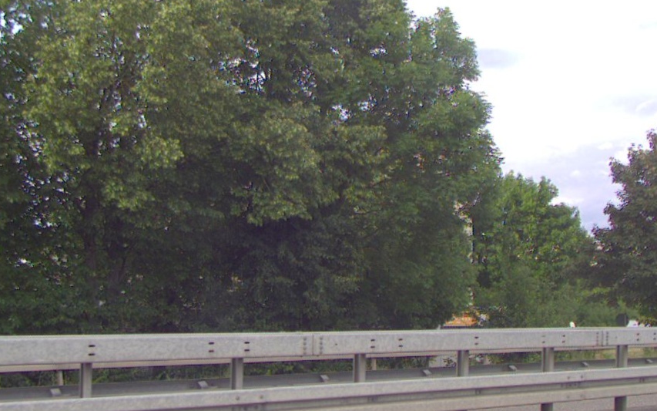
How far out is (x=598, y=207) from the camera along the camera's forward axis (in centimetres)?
3635

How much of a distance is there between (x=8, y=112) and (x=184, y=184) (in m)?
4.33

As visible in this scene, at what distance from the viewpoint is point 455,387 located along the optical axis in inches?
287

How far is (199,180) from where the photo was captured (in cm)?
1905

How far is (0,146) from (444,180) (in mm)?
11639

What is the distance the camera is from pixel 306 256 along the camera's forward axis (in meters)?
20.0

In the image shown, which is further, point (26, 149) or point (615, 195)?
point (615, 195)

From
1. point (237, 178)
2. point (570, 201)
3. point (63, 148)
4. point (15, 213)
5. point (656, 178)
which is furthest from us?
point (570, 201)

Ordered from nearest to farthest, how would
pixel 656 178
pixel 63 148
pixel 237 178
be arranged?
1. pixel 63 148
2. pixel 237 178
3. pixel 656 178

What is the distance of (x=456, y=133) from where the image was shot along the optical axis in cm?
2343

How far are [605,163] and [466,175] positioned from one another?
53.3 ft

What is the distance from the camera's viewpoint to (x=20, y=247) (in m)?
17.4

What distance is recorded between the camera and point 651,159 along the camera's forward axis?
1274 inches

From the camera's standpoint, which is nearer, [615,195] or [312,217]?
[312,217]

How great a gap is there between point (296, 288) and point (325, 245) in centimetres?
143

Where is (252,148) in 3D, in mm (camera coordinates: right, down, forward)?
(-1829, -1285, 18107)

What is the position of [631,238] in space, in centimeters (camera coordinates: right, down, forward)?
(1173, 132, 3108)

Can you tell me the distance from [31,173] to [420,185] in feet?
33.6

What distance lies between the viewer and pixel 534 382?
26.3 feet

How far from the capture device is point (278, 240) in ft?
64.6

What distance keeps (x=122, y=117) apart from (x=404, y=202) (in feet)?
28.4

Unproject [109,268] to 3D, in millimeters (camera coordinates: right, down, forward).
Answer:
(-5706, 1563, 19260)
